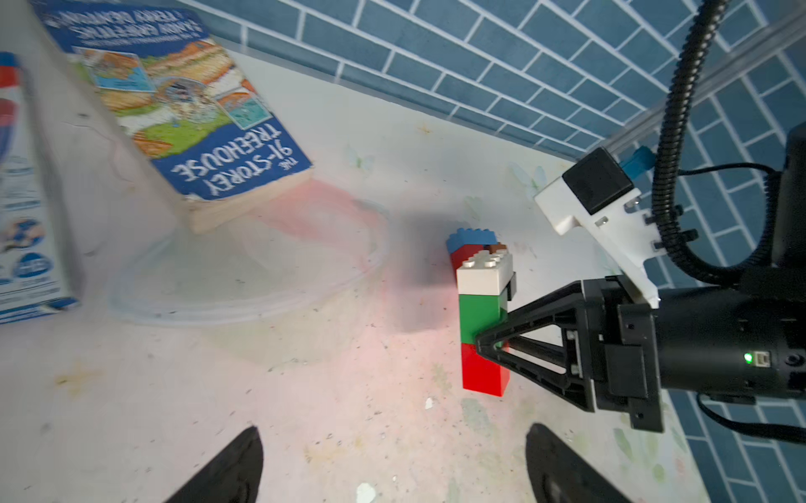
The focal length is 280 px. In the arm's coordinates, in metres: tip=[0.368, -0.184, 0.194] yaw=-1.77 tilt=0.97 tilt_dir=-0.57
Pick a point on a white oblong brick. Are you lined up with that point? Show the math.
White oblong brick: pixel (482, 272)
Spot straight below the gripper: (292, 410)
Offset right in the image ≈ 0.103 m
Offset up in the image ≈ 0.090 m
Image right, in the arm's axes = (cos(yaw), sin(yaw)) = (cos(-1.77), sin(-1.77)) = (-0.198, -0.980)
Image up, in the arm's axes = (-sin(yaw), cos(yaw)) = (0.980, -0.198)
Move = offset right × image right + offset up × image up = 0.103 × (-0.198, -0.980) + 0.090 × (0.980, -0.198) = (0.068, -0.119) m
New position = tip + move = (0.368, -0.184) + (0.068, -0.119) = (0.436, -0.303) m
Length of the move = √(0.068² + (-0.119)²) = 0.137 m
Lined up (within 0.02 m)? 0.137 ≥ 0.02, so no
